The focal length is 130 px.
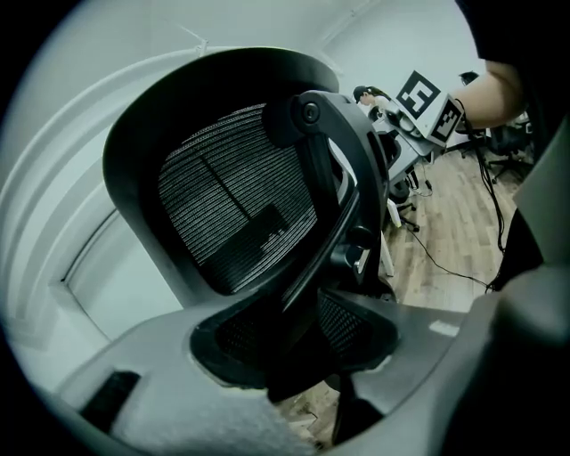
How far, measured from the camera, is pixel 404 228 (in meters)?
1.13

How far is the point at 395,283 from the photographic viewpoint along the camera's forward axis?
2.708 ft

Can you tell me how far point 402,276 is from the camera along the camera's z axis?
0.83 meters
